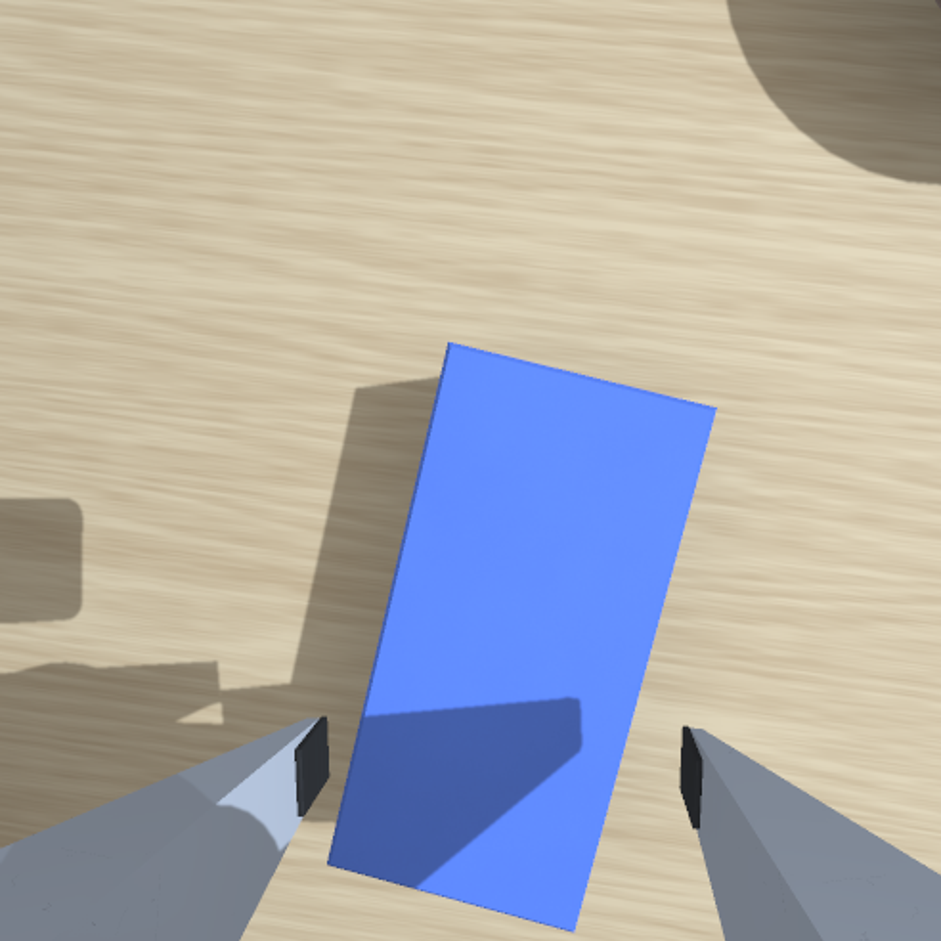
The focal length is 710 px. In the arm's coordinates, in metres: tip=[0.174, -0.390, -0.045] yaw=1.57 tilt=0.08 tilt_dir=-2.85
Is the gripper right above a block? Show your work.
Block: pixel (517, 634)
Spot straight below the gripper: (516, 702)
Error right in the picture ≈ 0.000 m
Error up in the picture ≈ 0.016 m
Picture right, in the arm's axes = (cos(yaw), sin(yaw)) = (cos(1.57), sin(1.57)) = (0.001, 1.000)
Picture up, in the arm's axes = (-sin(yaw), cos(yaw)) = (-1.000, 0.001)
Move = error right · picture right + error up · picture up = 0.000 · (0.001, 1.000) + 0.016 · (-1.000, 0.001) = (-0.016, 0.000) m
Target = tip + move = (0.174, -0.390) + (-0.016, 0.000) = (0.158, -0.390) m
Length of the move = √((-0.016)² + 0.000²) = 0.016 m
Lined up (within 0.02 m)? 0.016 < 0.02, so yes
